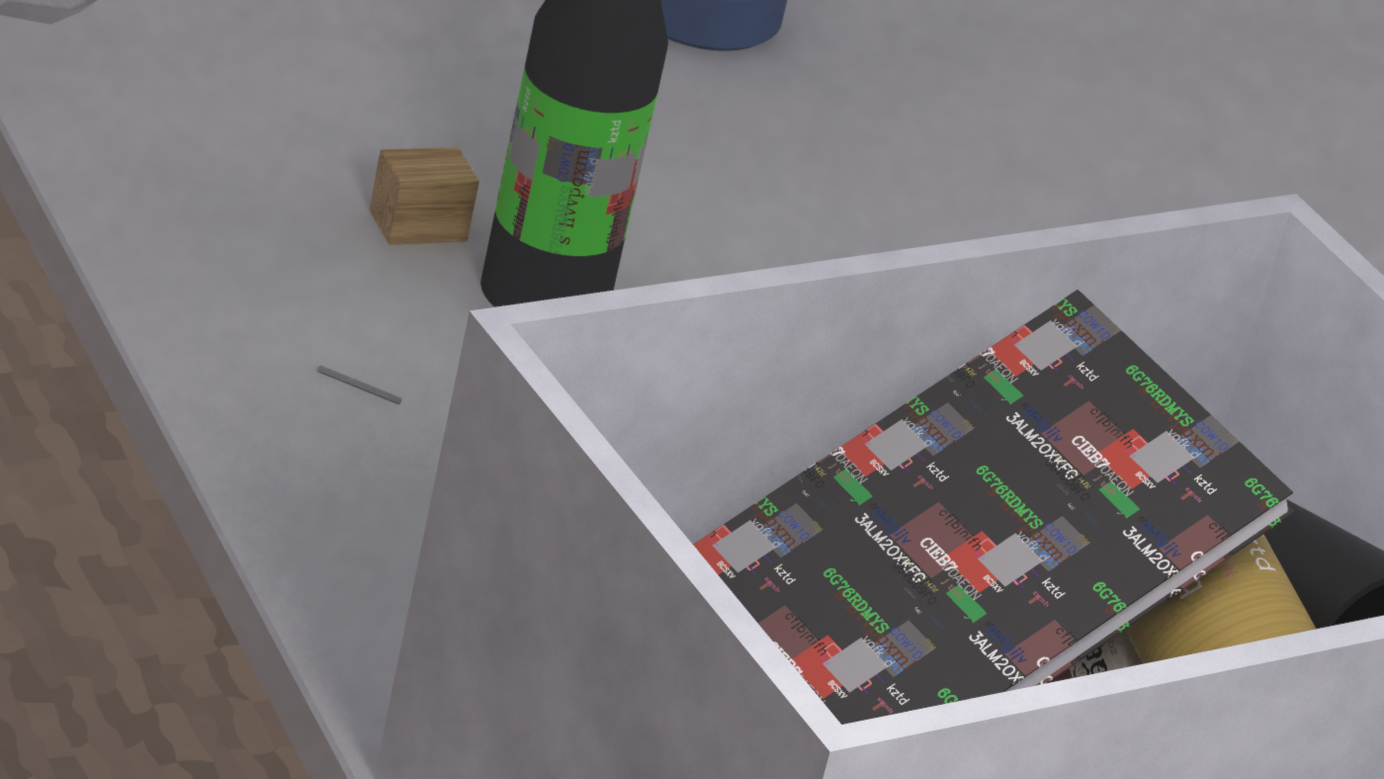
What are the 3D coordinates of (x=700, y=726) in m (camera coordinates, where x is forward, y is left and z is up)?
(1.593, -0.003, -0.115)

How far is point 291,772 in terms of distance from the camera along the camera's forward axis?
9.165ft

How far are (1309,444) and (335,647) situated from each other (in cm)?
40.0

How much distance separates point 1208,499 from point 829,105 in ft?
2.29

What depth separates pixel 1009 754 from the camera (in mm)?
1571

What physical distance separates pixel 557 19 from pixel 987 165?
0.34 meters

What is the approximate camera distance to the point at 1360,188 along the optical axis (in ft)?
7.74

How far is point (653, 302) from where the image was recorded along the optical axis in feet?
5.67

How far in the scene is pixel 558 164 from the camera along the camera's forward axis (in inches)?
81.05

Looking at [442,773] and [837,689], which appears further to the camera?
[442,773]

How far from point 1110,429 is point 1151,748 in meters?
0.13

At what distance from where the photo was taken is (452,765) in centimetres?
175.8

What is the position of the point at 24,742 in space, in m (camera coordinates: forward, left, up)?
(2.768, 0.395, -0.209)

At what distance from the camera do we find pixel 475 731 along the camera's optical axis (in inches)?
68.40

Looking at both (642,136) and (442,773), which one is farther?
(642,136)

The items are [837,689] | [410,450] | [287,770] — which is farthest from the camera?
[287,770]

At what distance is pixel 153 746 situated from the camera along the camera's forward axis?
9.147 feet
